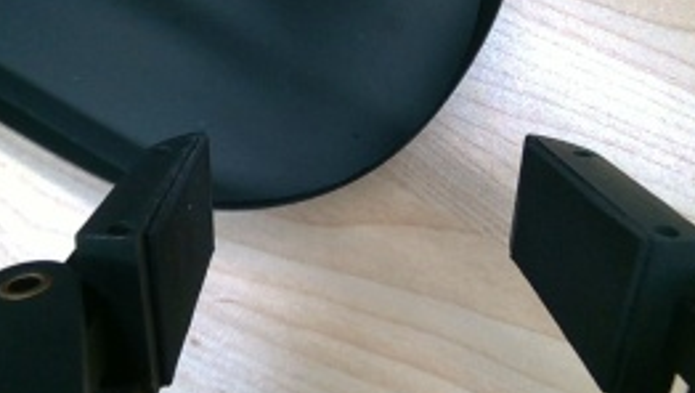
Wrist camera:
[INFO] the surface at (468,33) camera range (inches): 7
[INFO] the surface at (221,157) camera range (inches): 7
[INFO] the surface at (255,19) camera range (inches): 7
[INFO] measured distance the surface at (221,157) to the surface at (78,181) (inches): 2
